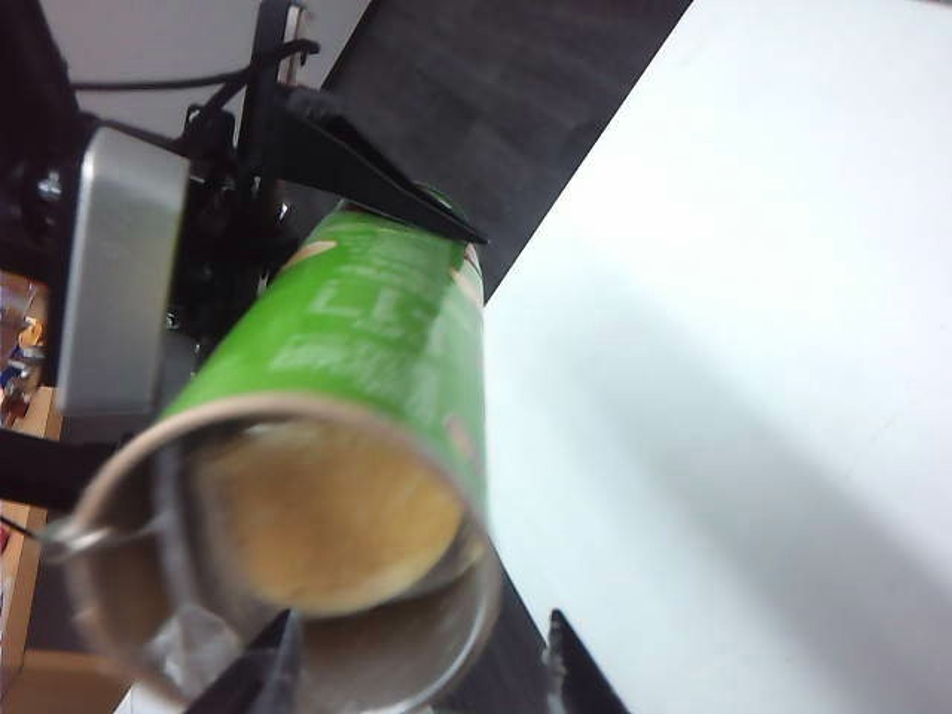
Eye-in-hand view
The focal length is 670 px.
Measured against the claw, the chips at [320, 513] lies left.
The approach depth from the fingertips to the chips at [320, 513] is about 0.03 meters.
